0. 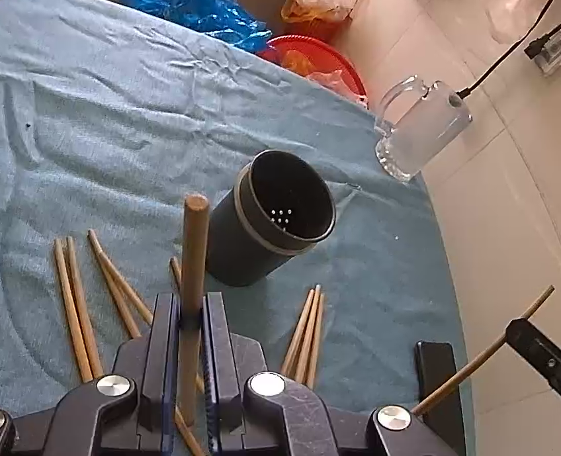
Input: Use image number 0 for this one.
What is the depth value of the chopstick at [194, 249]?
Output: I'd estimate 10.9 centimetres.
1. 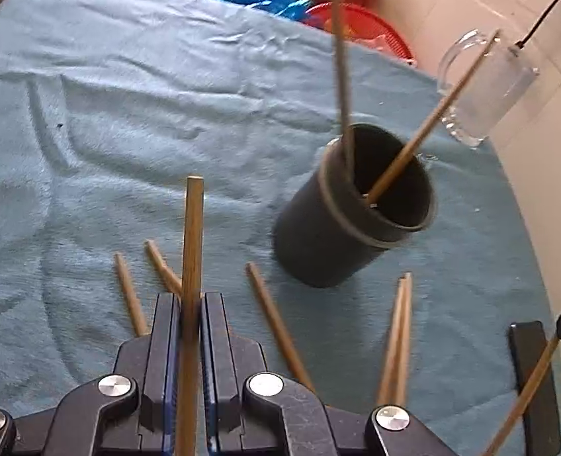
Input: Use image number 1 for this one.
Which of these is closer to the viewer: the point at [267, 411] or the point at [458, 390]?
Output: The point at [267, 411] is closest.
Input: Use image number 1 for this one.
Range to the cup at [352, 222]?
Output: The camera is 24.2 centimetres from the cup at [352, 222].
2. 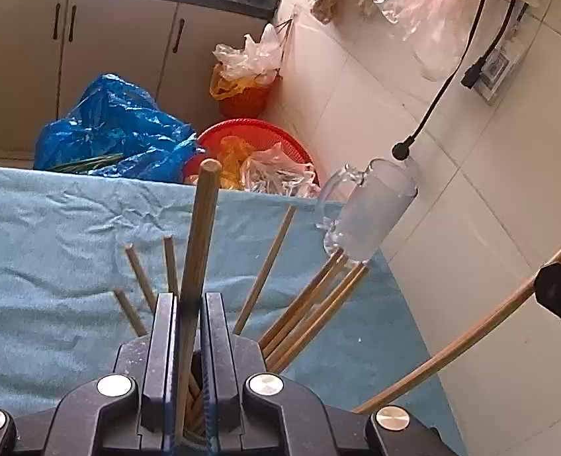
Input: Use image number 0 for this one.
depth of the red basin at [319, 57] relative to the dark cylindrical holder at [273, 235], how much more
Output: 70.5 centimetres behind.
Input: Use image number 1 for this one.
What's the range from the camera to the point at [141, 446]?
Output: About 6.3 centimetres.
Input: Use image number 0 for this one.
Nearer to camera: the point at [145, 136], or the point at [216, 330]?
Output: The point at [216, 330] is nearer.
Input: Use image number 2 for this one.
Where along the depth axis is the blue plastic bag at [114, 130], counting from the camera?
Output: That's 81.1 centimetres.
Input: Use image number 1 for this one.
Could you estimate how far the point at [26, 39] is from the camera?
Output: The point at [26, 39] sits about 31.2 centimetres away.
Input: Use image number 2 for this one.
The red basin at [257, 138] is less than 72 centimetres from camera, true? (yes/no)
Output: No.
